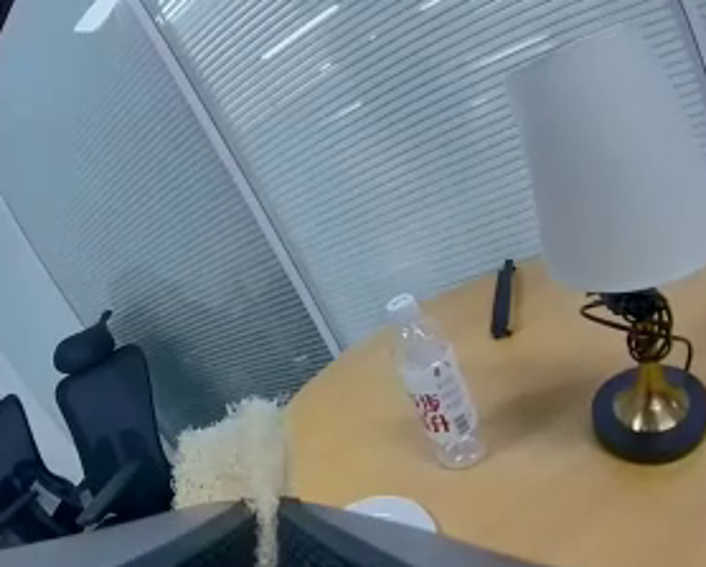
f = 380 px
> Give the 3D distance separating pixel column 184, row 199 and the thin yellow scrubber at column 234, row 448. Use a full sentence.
A string stretched from pixel column 184, row 199 to the thin yellow scrubber at column 234, row 448 would measure 110.5 cm.
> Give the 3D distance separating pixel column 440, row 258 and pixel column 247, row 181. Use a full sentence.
A string stretched from pixel column 440, row 258 to pixel column 247, row 181 would measure 53.3 cm.
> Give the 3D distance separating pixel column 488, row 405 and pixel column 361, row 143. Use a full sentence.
A string stretched from pixel column 488, row 405 to pixel column 361, row 143 would measure 62.7 cm.
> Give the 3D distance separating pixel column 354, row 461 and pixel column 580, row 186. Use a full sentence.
A string stretched from pixel column 354, row 461 to pixel column 580, row 186 would measure 46.4 cm.
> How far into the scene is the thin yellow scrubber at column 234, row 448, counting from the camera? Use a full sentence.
The depth of the thin yellow scrubber at column 234, row 448 is 10.6 cm.
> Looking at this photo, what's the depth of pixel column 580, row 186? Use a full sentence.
The distance between the lens and pixel column 580, row 186 is 26.5 cm.
